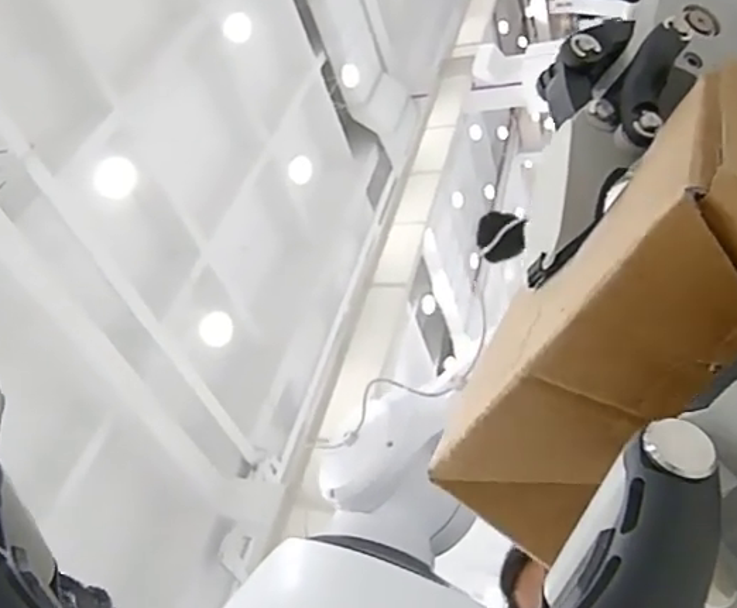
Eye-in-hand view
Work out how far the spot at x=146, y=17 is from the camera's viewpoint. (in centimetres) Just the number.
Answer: 369.4
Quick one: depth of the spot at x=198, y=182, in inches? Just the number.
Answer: 162.6
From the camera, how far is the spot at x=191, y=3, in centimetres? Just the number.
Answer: 393.7
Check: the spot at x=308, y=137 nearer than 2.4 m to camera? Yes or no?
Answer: No.
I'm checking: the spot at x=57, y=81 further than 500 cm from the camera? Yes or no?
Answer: No.
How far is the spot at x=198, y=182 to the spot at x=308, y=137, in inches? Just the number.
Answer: 45.5
